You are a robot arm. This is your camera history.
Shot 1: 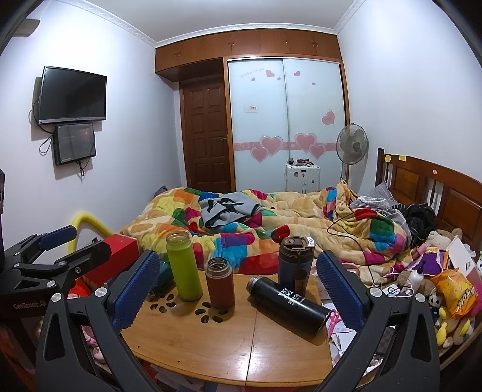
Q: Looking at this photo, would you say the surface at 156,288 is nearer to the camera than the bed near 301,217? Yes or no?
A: yes
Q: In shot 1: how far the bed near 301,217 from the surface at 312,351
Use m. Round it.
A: Looks like 0.7 metres.
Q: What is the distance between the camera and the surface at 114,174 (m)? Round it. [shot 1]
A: It's 1.5 metres away.
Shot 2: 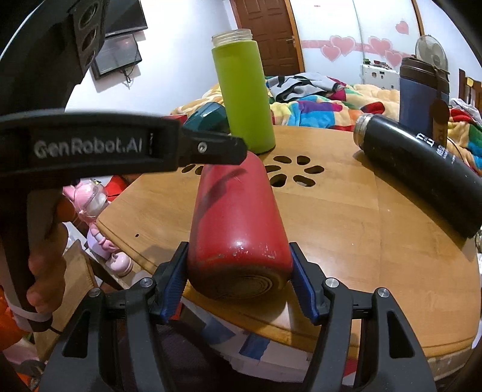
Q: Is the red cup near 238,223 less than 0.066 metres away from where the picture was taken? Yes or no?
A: no
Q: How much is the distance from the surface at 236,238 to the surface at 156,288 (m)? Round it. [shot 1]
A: Roughly 0.4 metres in a straight line.
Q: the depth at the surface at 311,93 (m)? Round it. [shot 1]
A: 1.9 metres, roughly.
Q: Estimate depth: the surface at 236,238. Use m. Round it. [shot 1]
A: The surface at 236,238 sits about 0.8 metres away.
